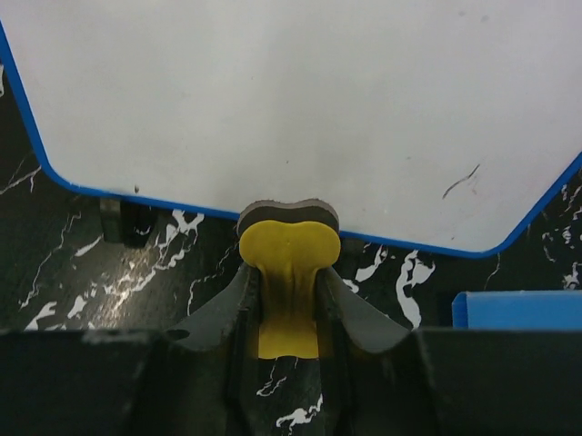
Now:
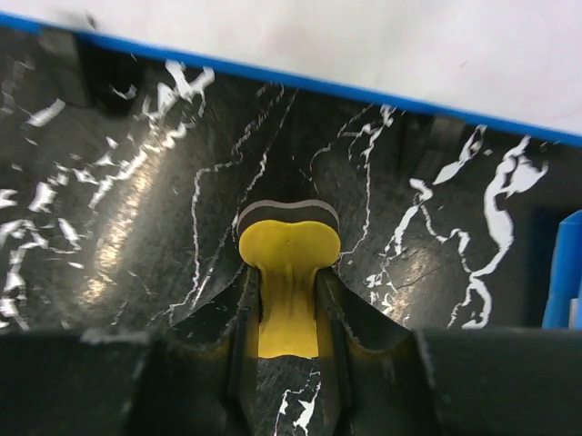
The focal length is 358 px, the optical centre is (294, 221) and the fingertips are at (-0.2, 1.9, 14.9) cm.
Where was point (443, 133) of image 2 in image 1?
[353, 249]
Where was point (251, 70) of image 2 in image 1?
[229, 213]
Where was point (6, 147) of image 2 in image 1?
[57, 272]
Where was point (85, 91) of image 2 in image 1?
[120, 232]
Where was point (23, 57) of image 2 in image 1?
[78, 213]
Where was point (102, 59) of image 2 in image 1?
[130, 211]
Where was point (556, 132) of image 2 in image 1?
[432, 246]
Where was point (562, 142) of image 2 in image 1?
[438, 252]
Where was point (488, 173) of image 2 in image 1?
[396, 271]
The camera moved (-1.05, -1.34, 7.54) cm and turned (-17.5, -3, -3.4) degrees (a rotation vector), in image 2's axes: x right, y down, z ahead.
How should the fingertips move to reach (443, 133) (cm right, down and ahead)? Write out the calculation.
Same point in image 1: (353, 249)
Lens distortion: small
Without the rotation = (353, 249) rotated by (17.5, 3, 3.4) degrees = (376, 142)
Shift in x = 376 - 443 = -67 px
Pixels from centre = 376 - 294 = 82 px
Depth = (focal length · move right - pixels from centre · move ahead) / shift = (358 · (-1.05) - 82 · 7.54) / (-67) = (-375.9 - 618.28) / (-67) = -994.18 / (-67) = 14.8 cm
Right of the camera = (x - centre x) · depth / focal length = (443 - 294) · 14.8 / 358 = 6.2 cm
Down from the camera = (y - centre y) · depth / focal length = (133 - 221) · 14.8 / 358 = -3.6 cm
Offset = (right, down, depth) - fingertips = (6.2, -3.6, 14.8) - (-0.2, 1.9, 14.9) = (6.4, -5.5, -0.1) cm
Between the fingers? no
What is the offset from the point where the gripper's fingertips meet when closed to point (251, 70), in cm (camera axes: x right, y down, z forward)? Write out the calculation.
Same point in image 1: (229, 213)
Lens distortion: small, but the point shifts too little to triangulate reliably
Depth by eye ≈ 14.7 cm
Right of the camera = (x - centre x) · depth / focal length = (251 - 294) · 14.7 / 358 = -1.8 cm
Down from the camera = (y - centre y) · depth / focal length = (70 - 221) · 14.7 / 358 = -6.2 cm
Offset = (right, down, depth) - fingertips = (-1.8, -6.2, 14.7) - (-0.2, 1.9, 14.9) = (-1.6, -8.1, -0.2) cm
Between the fingers? no
